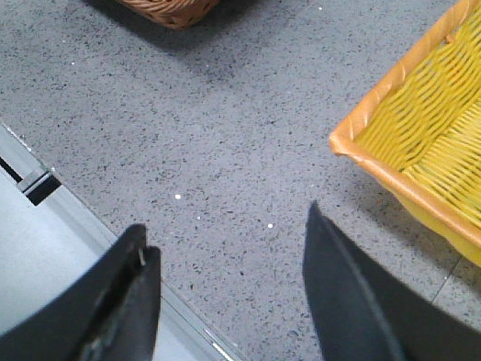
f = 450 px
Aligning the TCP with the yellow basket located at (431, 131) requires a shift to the right.
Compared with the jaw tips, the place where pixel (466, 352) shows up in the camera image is lower.
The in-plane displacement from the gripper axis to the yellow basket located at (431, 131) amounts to 148 mm right and 46 mm down.
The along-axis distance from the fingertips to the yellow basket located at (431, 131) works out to 211 mm.
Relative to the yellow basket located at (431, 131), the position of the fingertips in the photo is lower.
